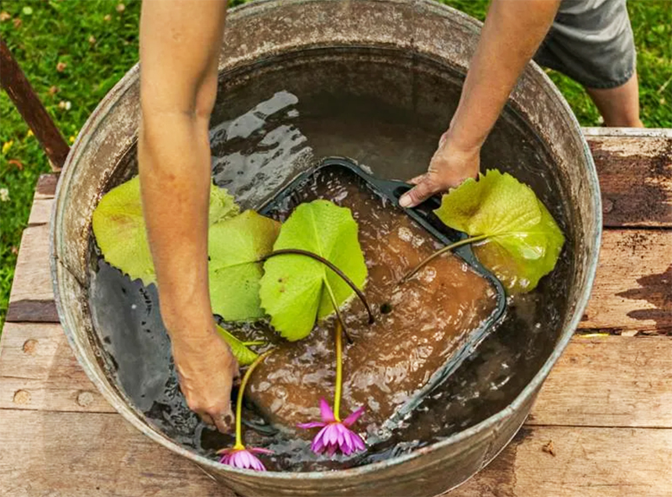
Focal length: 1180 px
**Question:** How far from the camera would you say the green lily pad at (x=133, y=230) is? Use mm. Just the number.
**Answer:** 1409

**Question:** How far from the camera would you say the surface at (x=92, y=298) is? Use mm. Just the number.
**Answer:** 1389

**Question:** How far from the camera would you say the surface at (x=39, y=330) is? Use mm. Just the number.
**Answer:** 1539

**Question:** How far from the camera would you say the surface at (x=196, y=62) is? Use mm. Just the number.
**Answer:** 1080

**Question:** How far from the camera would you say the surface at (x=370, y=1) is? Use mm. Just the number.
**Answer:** 1466

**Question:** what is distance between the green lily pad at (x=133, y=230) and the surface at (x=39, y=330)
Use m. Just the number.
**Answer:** 0.233

